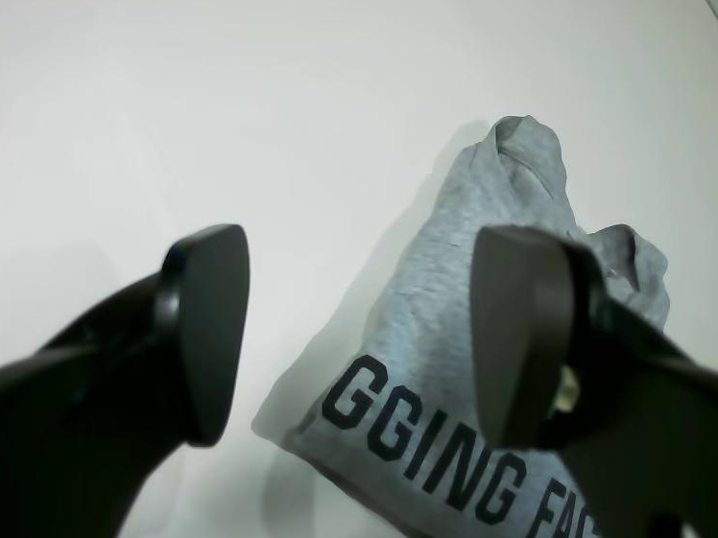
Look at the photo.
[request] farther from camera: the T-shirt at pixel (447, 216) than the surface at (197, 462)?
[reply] yes
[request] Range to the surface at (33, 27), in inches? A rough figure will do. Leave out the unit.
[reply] 9
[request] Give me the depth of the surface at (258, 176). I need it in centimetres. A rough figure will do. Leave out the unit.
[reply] 25
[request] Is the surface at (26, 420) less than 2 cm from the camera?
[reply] no
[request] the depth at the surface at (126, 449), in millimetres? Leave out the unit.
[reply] 77
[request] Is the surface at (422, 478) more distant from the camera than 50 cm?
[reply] no
